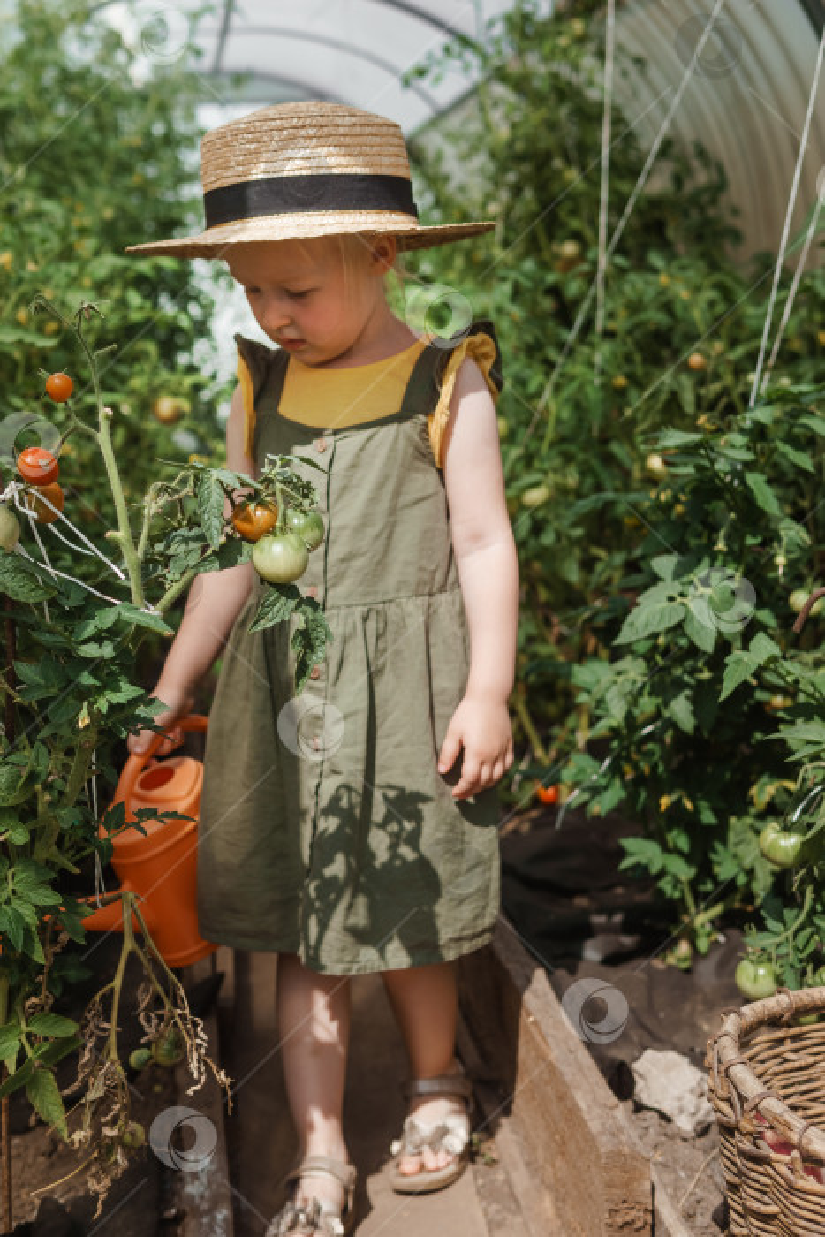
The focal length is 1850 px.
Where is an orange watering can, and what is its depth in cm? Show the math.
Position in the image: (159, 852)
Edges: (161, 736), (166, 963)
Apparent size = √((166 − 161)² + (963 − 736)²) = 227 px
Physical size ≈ 20.1 cm
Distance from the camera = focal length × physical size / apparent size = 1850 × 20.1 / 227 = 163.8 cm
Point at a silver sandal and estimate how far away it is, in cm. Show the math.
Position in the image: (433, 1137)
Edges: (416, 1193), (453, 1075)
Apparent size = √((453 − 416)² + (1193 − 1075)²) = 124 px
Physical size ≈ 10.8 cm
Distance from the camera = focal length × physical size / apparent size = 1850 × 10.8 / 124 = 161.1 cm
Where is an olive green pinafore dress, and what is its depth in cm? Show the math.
Position in the image: (357, 723)
Edges: (341, 972), (426, 347)
Apparent size = √((426 − 341)² + (972 − 347)²) = 631 px
Physical size ≈ 52.8 cm
Distance from the camera = focal length × physical size / apparent size = 1850 × 52.8 / 631 = 154.8 cm
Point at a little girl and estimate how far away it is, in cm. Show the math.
Position in the image: (394, 668)
Edges: (324, 103), (350, 1225)
Apparent size = √((350 − 324)² + (1225 − 103)²) = 1122 px
Physical size ≈ 93.8 cm
Distance from the camera = focal length × physical size / apparent size = 1850 × 93.8 / 1122 = 154.7 cm
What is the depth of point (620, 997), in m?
1.727
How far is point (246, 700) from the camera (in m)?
1.581
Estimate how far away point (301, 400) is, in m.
1.572
